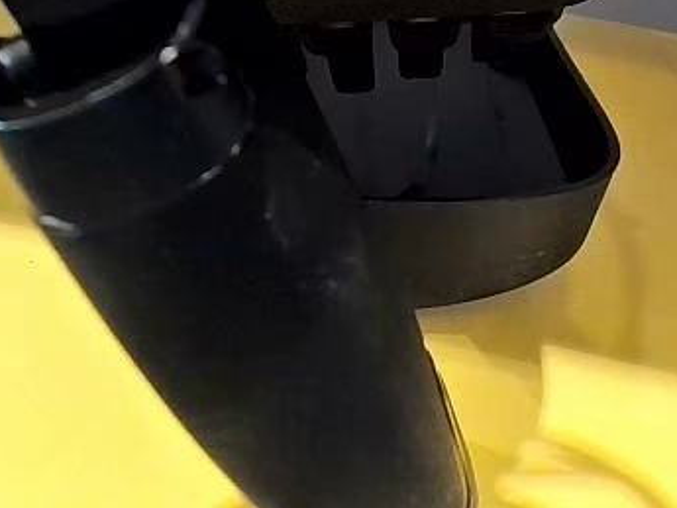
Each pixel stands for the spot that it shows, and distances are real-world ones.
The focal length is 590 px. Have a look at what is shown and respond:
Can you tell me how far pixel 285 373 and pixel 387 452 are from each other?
2.1 centimetres

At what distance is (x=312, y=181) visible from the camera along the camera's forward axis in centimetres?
6.4

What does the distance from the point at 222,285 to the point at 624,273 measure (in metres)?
0.156

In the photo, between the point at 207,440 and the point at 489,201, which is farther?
the point at 489,201

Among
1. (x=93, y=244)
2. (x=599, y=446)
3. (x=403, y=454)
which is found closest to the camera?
(x=93, y=244)

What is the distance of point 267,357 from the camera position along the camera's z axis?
67 mm

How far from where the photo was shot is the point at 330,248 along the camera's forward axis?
0.066m

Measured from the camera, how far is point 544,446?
135mm

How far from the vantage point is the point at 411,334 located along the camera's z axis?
0.258ft

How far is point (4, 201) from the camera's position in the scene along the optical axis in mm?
189

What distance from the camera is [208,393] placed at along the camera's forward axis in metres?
0.069

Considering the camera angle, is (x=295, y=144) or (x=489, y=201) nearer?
(x=295, y=144)

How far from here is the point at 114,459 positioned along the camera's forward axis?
0.419 feet

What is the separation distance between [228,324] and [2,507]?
85mm

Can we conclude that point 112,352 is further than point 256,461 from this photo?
Yes

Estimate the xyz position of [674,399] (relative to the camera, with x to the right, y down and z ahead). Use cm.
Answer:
(8.4, 3.6, 14.5)

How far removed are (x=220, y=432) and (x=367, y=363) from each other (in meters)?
0.020

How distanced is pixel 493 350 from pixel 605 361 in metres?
0.030

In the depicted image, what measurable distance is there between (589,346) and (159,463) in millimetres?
110

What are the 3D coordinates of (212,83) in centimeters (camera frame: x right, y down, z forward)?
(-1.2, -1.6, 5.5)

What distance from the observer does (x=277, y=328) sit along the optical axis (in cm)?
6.6

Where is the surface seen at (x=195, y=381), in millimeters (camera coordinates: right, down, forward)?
(-16, 14, 68)

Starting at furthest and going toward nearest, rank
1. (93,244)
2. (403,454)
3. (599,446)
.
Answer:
(599,446)
(403,454)
(93,244)
